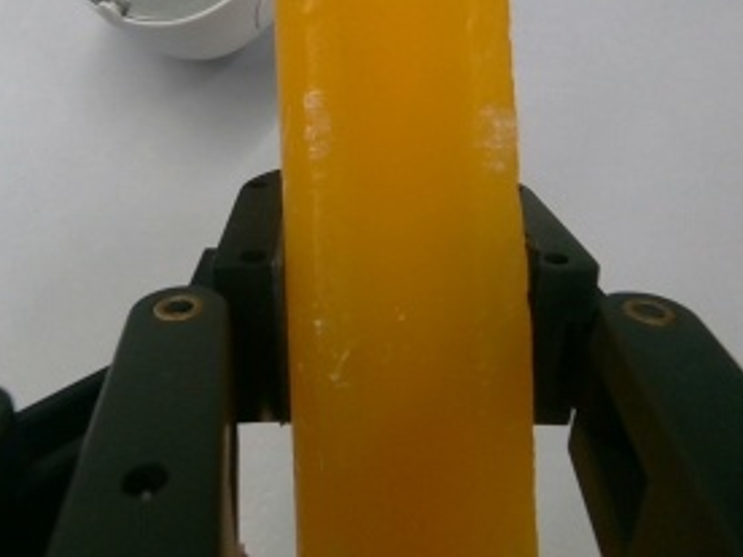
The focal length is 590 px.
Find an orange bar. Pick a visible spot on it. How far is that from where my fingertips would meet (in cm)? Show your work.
Where the fingertips would meet: at (368, 209), depth: about 10.8 cm
Orange bar: at (397, 246), depth: about 7.8 cm
Ahead = object depth - fingertip depth = 7.8 - 10.8 = -3.0 cm
Right of the fingertips: about 0.3 cm
Down from the fingertips: about 0.6 cm
Total distance = sqrt(ahead^2 + right^2 + down^2) = sqrt((-3.0)^2 + 0.3^2 + 0.6^2) = 3.1 cm
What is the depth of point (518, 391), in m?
0.078
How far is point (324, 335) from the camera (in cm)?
7.8
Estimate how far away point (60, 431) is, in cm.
6.9
